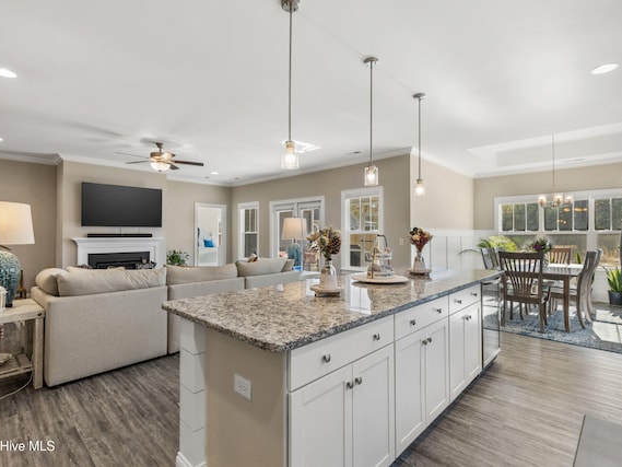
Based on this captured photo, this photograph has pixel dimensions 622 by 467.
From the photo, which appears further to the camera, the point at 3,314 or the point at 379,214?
the point at 379,214

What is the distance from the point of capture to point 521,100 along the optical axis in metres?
3.52

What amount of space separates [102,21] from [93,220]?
15.6 ft

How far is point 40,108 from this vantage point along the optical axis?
3693mm

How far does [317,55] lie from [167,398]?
3000mm

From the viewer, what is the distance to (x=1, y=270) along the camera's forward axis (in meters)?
2.79

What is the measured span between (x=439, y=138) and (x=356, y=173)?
1.65 meters

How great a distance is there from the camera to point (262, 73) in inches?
115

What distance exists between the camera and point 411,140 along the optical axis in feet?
16.2

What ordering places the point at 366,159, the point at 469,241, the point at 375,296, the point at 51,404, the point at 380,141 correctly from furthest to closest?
1. the point at 469,241
2. the point at 366,159
3. the point at 380,141
4. the point at 51,404
5. the point at 375,296

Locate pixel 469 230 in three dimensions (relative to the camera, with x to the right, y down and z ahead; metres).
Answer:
(3.57, -0.07, 7.42)

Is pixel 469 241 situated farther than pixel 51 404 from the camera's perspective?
Yes

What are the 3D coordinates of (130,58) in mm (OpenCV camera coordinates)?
(-1497, -1450, 2688)

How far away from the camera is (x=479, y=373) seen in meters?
2.92

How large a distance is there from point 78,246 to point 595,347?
779cm

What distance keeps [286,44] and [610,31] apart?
2.30 m

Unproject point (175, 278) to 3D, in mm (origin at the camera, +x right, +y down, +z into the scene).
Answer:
(-1480, 489, 3544)

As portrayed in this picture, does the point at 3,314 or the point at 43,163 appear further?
the point at 43,163

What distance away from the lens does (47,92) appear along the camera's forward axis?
327 cm

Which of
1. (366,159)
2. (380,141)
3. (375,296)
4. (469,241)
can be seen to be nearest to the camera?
(375,296)

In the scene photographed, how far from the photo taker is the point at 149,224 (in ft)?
22.0

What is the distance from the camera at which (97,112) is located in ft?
12.5

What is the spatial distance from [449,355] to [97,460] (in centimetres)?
234
